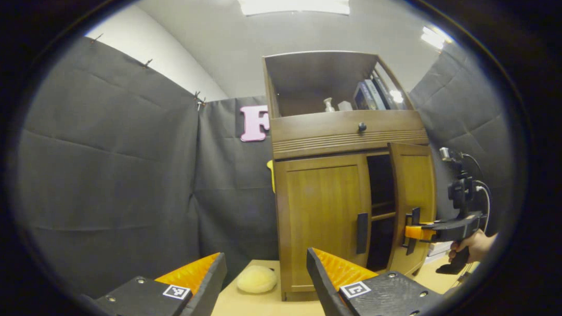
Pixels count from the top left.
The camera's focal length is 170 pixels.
Compare point column 171, row 253 with point column 327, row 256: which one is closer to the camera?
[A] point column 327, row 256 [B] point column 171, row 253
[A]
what is distance of point column 310, row 220 to the camera
[A] 37 centimeters [B] 79 centimeters
[A]
Which one is deeper in the image, point column 123, row 185 or point column 250, row 91?
[A] point column 250, row 91 [B] point column 123, row 185
[A]
Along the viewing direction, how far away is point column 162, row 247?
[A] 48 centimeters [B] 152 centimeters [C] 272 centimeters [D] 85 centimeters
[A]
In three-dimensional space, how far apart are point column 250, row 91 and point column 308, row 140?
[A] 79 centimeters [B] 122 centimeters [C] 51 centimeters [D] 189 centimeters
[B]
How far apart are point column 310, row 220 and point column 123, row 185 in real space, point to point?
[A] 514 centimeters [B] 63 centimeters [C] 127 centimeters [D] 255 centimeters
[B]
